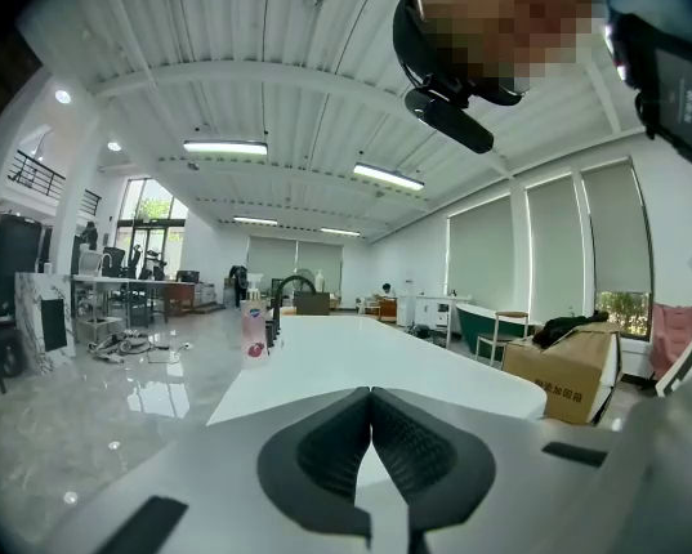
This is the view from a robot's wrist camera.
Estimate how far pixel (521,202) lies from pixel (358,155) in the physical scene. Give it in feet. Answer: 8.7
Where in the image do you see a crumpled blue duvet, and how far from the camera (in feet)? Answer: not in this picture
Guess how far pixel (401,263) is from the lens. Give it in feet. Answer: 17.0
Where in the image do you see a soap bottle, and how far from the camera (in feet)? Answer: (253,325), 1.6 ft
